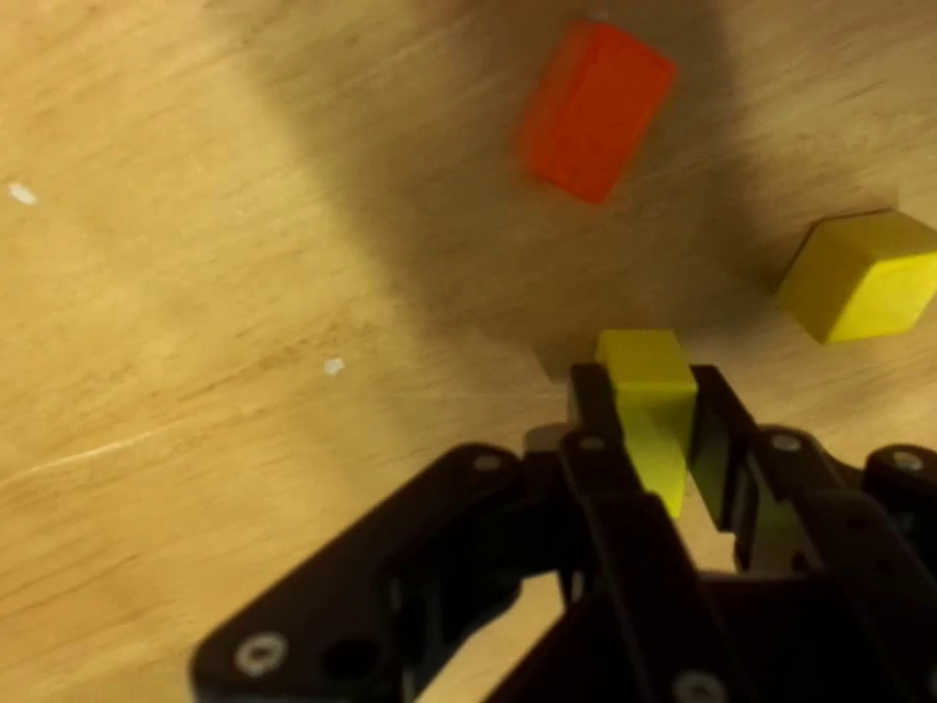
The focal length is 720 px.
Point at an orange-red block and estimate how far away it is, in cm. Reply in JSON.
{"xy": [608, 76], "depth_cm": 12.2}
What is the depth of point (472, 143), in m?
0.158
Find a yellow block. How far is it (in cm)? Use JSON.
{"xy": [873, 265], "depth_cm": 14.9}
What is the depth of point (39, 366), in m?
0.175
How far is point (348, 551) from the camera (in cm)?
9.7
